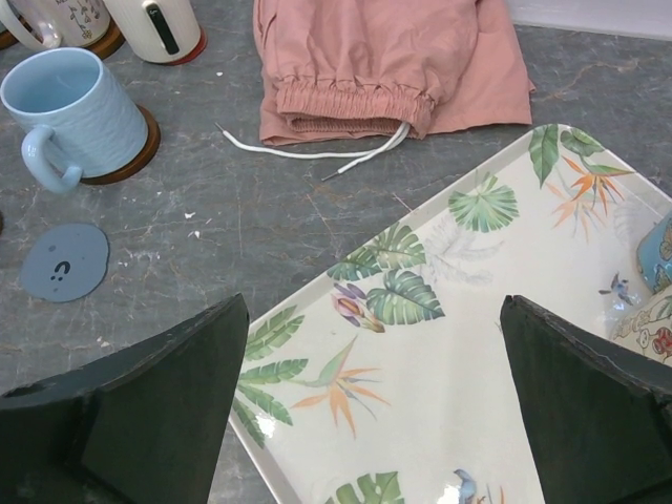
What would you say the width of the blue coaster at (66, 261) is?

8.1 cm

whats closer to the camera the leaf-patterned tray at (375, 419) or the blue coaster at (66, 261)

the leaf-patterned tray

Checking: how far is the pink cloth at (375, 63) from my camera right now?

47.7 cm

